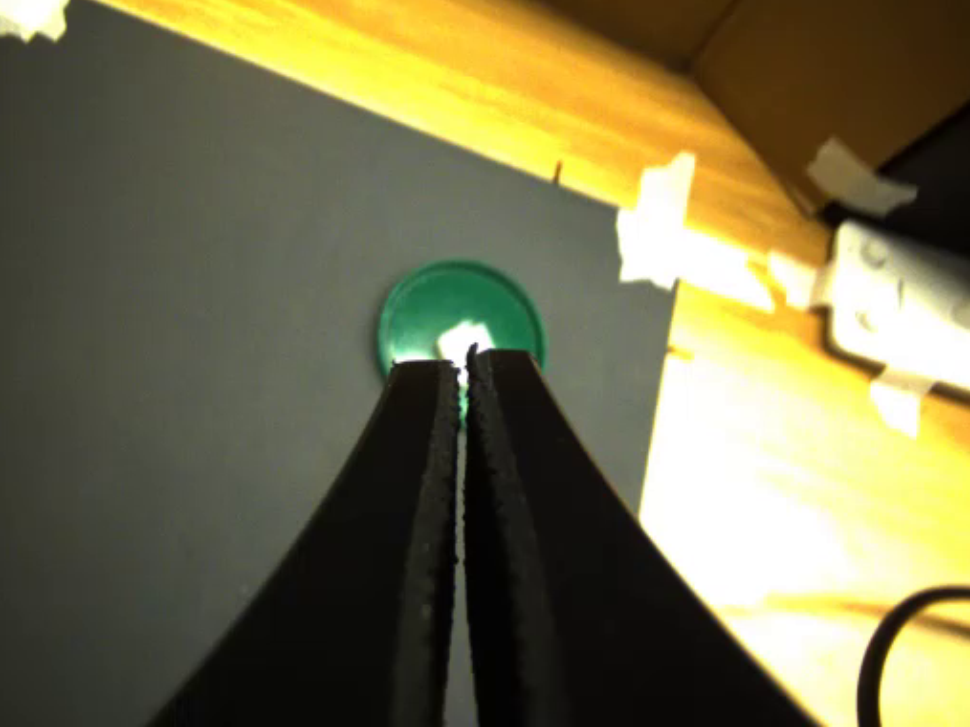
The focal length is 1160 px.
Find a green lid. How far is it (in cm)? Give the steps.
Location: (439, 297)
Endpoints: (380, 319), (536, 310)
Span in the image = sqrt((536 - 380)^2 + (319 - 310)^2) = 156 px
Real span ≈ 6.6 cm
Depth = focal length * real span / span in the image = 1160 * 6.6 / 156 = 49.1 cm
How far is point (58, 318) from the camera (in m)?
0.424
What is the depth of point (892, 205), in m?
0.517
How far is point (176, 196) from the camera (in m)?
0.456
